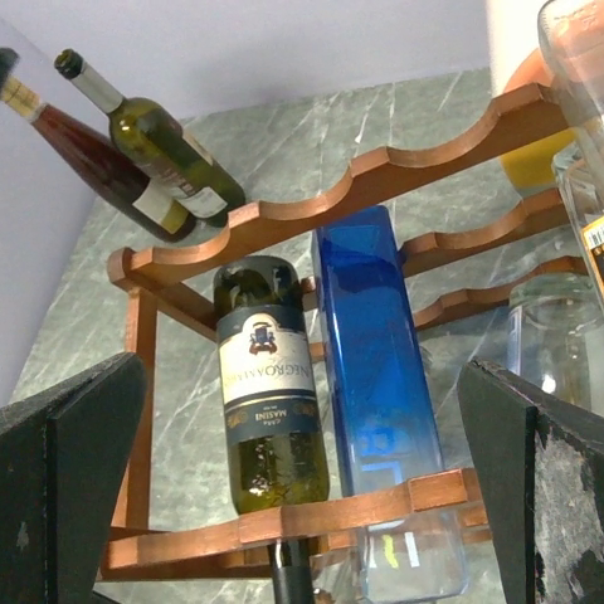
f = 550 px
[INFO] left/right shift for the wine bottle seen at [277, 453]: 26mm to the left
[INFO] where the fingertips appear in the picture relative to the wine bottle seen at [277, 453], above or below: above
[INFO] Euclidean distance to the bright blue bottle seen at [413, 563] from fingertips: 224mm
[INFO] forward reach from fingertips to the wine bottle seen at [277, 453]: 85mm
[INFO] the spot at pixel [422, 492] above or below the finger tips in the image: below
